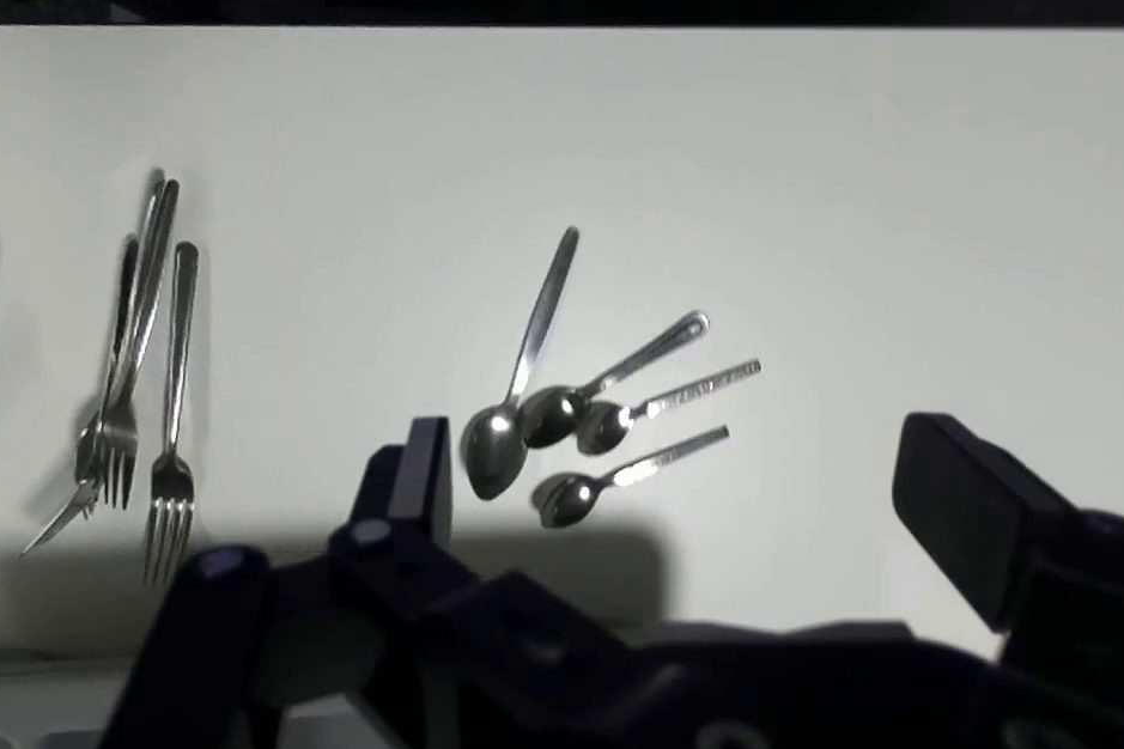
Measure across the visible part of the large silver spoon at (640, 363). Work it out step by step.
Real size: about 12.5 cm
Endpoints: (523, 430), (707, 325)
Apparent size = sqrt((707 - 523)^2 + (430 - 325)^2) = 212 px
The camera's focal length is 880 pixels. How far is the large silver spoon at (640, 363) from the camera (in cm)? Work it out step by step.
Distance = focal length * real size / apparent size = 880 * 12.5 / 212 = 51.9 cm
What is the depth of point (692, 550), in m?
0.555
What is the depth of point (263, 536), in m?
0.523
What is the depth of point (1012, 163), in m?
0.519
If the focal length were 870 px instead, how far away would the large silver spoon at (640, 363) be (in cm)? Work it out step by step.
Distance = focal length * real size / apparent size = 870 * 12.5 / 212 = 51.3 cm
